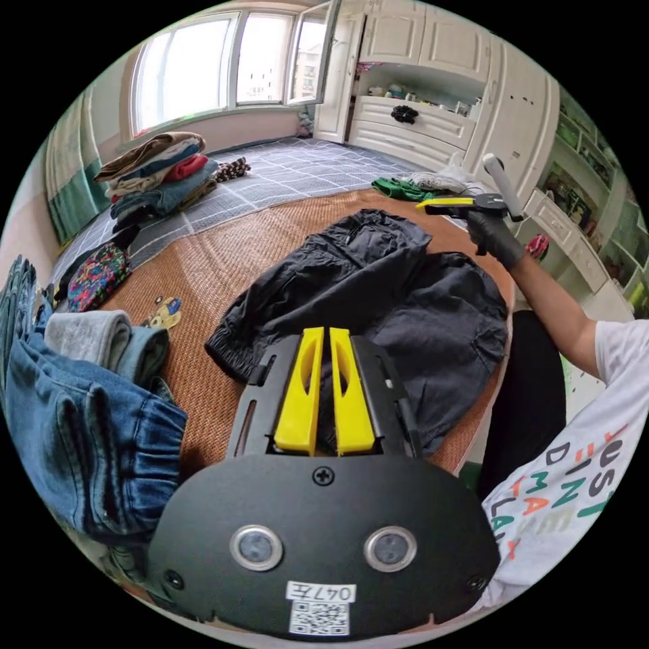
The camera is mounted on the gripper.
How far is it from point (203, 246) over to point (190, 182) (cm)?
41.6cm
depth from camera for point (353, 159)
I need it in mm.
1223mm
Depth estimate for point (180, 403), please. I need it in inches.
8.3in
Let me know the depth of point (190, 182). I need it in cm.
48.4cm
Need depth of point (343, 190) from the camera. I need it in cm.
72.6cm
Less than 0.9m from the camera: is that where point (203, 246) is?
yes
